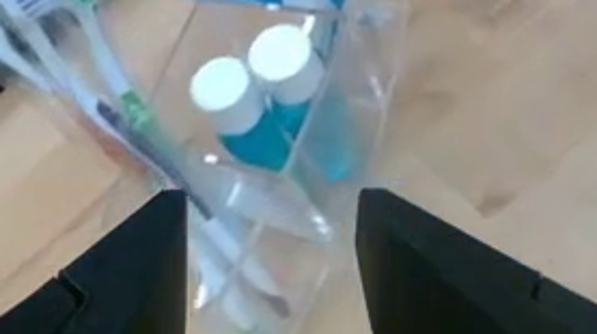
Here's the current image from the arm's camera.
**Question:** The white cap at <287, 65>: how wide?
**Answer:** 2.8 cm

